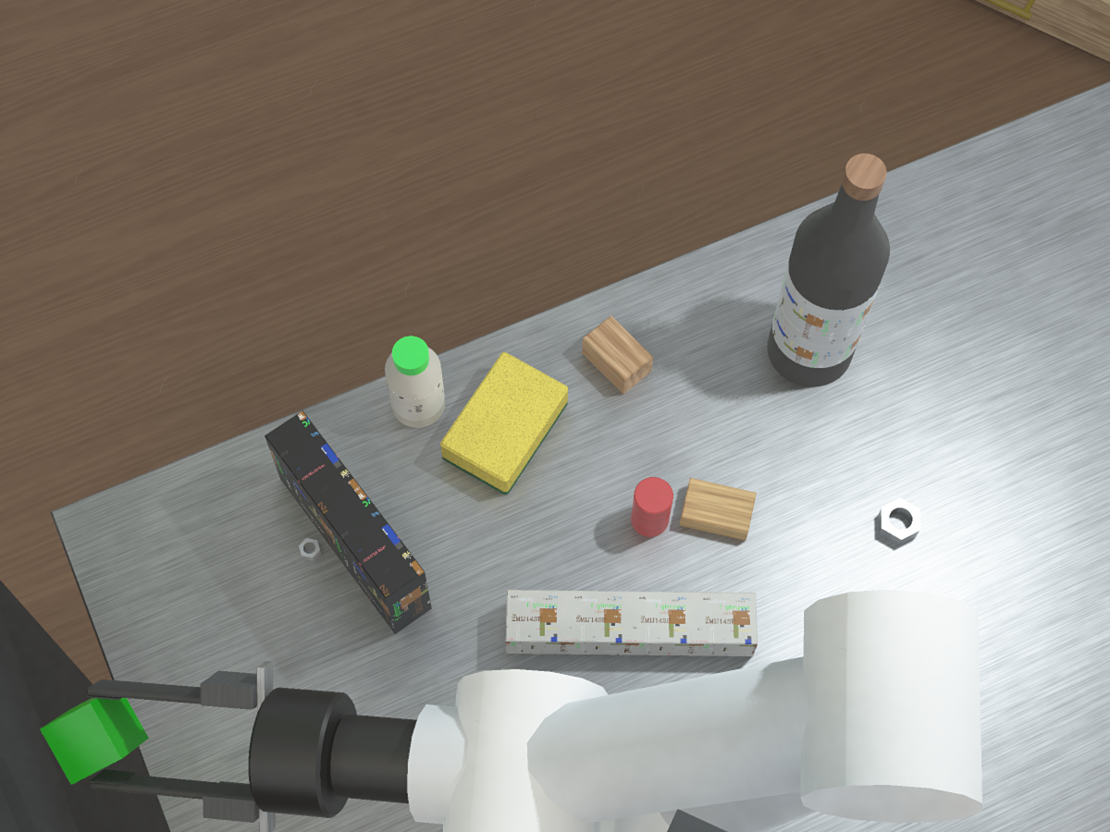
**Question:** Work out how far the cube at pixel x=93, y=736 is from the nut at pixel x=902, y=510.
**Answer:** 0.69 metres

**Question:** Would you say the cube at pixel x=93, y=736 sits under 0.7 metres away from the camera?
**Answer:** No

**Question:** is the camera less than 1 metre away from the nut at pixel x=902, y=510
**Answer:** No

